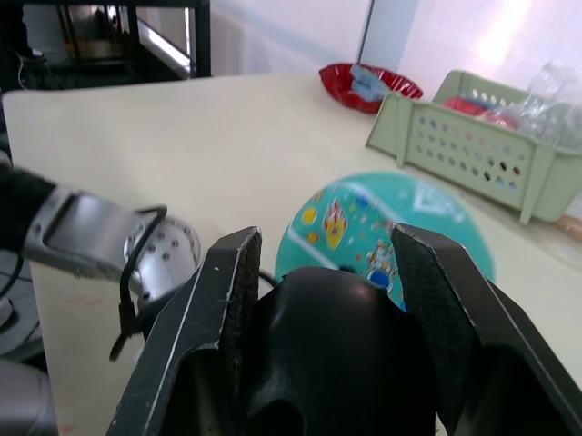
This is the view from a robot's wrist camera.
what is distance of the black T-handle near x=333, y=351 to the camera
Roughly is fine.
7 centimetres
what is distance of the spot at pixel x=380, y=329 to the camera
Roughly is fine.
7 centimetres
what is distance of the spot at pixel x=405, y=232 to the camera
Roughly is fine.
9 centimetres
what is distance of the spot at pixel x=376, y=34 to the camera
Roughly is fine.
95 centimetres
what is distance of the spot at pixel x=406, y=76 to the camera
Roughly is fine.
91 centimetres
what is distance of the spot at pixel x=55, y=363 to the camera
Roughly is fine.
28 centimetres
